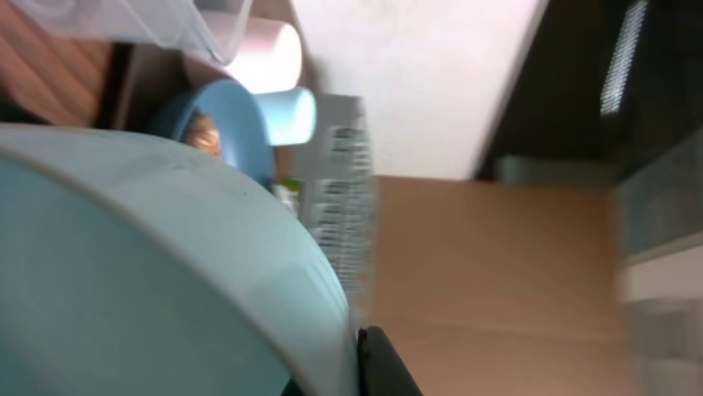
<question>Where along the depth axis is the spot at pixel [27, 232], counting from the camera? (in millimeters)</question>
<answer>~107 mm.</answer>
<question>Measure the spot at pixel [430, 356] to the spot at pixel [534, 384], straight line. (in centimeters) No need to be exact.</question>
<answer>~28 cm.</answer>
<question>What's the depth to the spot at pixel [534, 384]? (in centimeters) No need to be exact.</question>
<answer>~110 cm.</answer>
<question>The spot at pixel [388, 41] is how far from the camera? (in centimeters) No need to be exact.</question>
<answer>~68 cm.</answer>
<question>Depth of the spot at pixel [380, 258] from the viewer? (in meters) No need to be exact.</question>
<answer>~1.23 m.</answer>
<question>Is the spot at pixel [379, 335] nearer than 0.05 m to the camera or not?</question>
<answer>No.</answer>
